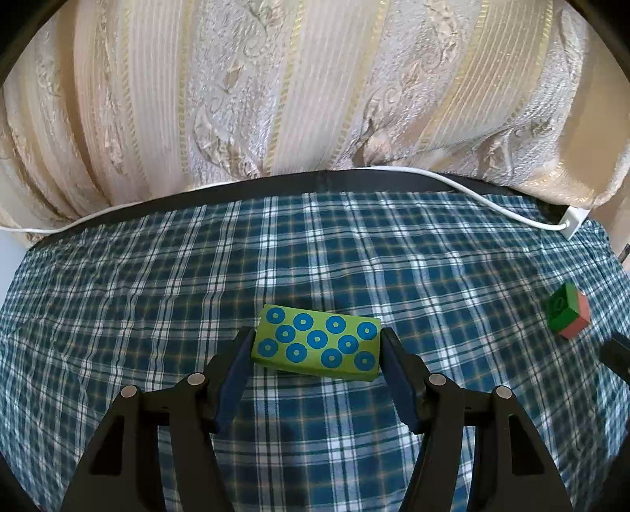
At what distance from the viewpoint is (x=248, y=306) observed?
0.158m

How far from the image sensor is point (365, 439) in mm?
99

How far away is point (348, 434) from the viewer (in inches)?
4.02

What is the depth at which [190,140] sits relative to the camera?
0.699 ft

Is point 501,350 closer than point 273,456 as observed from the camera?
No

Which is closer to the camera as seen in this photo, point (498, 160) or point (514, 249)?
point (514, 249)

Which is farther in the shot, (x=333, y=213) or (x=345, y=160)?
(x=345, y=160)

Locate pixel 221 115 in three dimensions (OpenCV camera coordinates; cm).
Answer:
(-9.3, -14.1, 20.1)

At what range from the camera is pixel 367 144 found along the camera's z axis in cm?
24.2

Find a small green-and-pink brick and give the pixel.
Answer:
[568,312]

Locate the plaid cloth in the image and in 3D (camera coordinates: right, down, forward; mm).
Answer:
[275,260], at (-30, 4, 185)

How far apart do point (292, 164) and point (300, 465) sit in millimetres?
274

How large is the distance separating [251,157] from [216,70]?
0.111 meters

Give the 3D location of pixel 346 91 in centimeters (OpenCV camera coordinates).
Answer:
(3.0, -15.8, 19.2)

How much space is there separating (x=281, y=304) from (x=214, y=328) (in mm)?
49

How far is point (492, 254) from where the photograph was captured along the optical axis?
0.617 feet

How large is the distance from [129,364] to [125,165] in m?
0.237

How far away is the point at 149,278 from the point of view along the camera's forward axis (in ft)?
0.573

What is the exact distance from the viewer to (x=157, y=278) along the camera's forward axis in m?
0.174
